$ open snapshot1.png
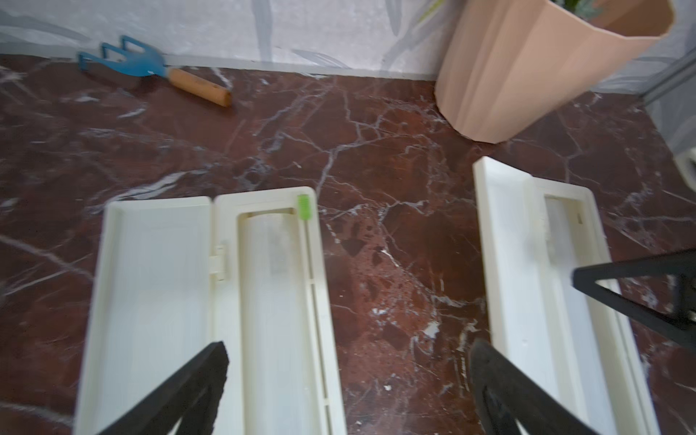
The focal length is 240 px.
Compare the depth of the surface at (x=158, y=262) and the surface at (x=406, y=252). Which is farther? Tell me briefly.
Farther: the surface at (x=406, y=252)

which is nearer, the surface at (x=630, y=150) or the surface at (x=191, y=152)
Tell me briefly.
The surface at (x=191, y=152), it seems.

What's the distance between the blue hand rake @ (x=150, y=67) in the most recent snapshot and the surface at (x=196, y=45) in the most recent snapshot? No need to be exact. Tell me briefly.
Around 8 centimeters.

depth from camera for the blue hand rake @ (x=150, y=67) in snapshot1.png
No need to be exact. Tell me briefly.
That's 33 centimeters.

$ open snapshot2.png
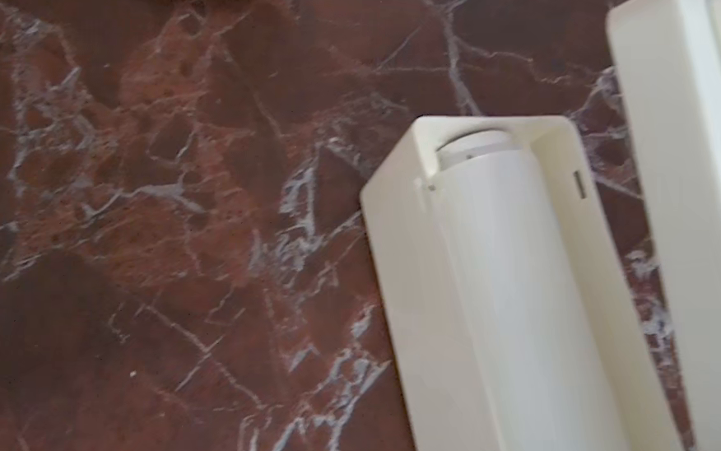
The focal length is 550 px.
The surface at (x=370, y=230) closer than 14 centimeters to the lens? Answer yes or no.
no

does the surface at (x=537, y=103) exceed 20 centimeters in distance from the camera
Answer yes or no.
yes

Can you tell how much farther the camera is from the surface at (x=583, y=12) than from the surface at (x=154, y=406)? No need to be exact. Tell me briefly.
Around 21 centimeters, I think.

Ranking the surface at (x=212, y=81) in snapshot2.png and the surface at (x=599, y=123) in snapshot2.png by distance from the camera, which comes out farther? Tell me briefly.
The surface at (x=599, y=123) in snapshot2.png, it's more distant.

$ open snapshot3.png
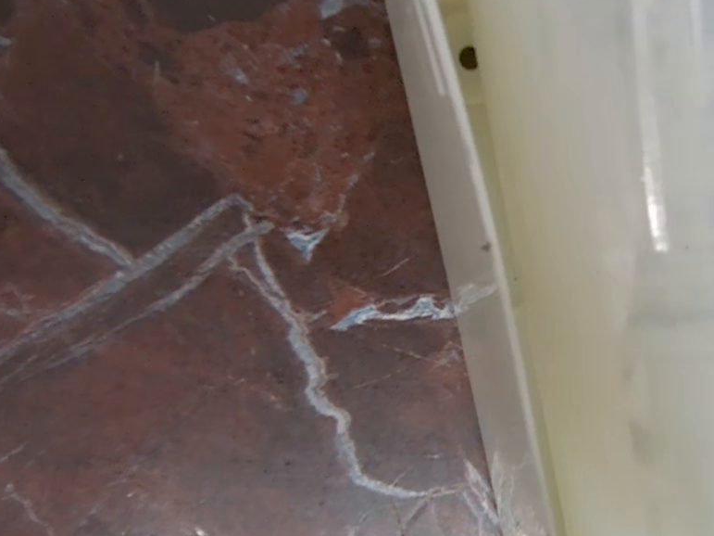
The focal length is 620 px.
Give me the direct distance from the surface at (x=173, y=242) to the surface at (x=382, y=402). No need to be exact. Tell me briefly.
Looks like 6 centimeters.

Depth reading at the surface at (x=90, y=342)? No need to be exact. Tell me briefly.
It's about 15 centimeters away.

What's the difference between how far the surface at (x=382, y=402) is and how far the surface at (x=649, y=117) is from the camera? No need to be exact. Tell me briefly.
8 centimeters farther.

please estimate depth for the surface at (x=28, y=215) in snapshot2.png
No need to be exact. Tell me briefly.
About 22 centimeters from the camera.

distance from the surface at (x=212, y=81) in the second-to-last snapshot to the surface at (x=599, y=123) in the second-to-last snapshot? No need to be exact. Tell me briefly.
I get 26 centimeters.

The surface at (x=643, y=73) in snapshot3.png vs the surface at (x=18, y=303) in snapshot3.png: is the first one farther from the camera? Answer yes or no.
no

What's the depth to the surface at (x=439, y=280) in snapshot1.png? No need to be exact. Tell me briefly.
Somewhere near 31 centimeters.

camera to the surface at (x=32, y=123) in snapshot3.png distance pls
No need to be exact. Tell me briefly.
Its depth is about 15 centimeters.

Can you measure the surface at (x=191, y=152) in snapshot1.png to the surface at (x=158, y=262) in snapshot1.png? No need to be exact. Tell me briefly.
About 17 centimeters apart.

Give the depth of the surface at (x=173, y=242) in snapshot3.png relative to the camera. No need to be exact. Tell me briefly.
Its depth is about 15 centimeters.

